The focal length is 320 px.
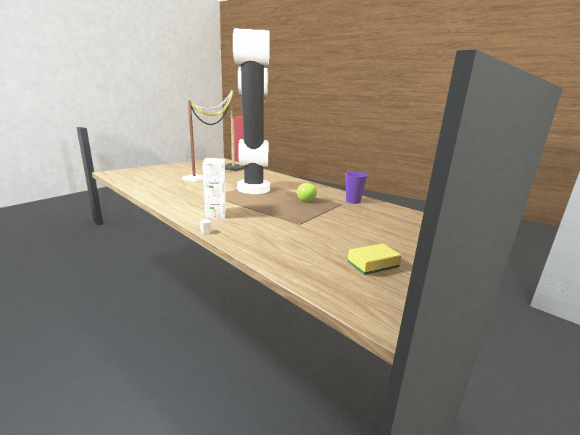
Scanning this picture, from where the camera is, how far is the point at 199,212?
3.526ft

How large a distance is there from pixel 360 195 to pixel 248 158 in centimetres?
45.9

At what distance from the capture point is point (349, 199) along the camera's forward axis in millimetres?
1238

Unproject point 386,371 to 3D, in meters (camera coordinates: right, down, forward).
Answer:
(0.447, 0.712, 1.476)

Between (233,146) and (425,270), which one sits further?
(233,146)

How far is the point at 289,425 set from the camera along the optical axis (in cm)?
121.3

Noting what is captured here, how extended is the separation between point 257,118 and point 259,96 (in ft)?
0.25

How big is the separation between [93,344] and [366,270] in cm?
148.4

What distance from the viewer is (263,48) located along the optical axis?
1.02 meters

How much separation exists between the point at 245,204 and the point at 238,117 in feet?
4.97

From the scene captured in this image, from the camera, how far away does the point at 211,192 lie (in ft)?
3.25

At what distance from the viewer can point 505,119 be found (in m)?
0.51

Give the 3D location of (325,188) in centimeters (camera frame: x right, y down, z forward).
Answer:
(16.2, -13.2, 143.8)

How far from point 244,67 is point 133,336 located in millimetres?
1386

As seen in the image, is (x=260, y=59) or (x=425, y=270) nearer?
(x=425, y=270)

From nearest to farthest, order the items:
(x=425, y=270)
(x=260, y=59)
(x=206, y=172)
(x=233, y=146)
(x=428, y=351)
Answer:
(x=425, y=270)
(x=428, y=351)
(x=206, y=172)
(x=260, y=59)
(x=233, y=146)

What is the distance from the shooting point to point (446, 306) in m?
0.58

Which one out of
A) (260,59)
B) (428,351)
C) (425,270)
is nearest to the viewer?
(425,270)

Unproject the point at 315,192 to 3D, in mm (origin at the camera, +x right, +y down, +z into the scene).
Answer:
(94, -94, 1197)

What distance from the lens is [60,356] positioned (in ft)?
4.83

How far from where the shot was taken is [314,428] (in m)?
1.21

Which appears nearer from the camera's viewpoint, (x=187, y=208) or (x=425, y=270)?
(x=425, y=270)

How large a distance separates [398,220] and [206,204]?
2.085 feet
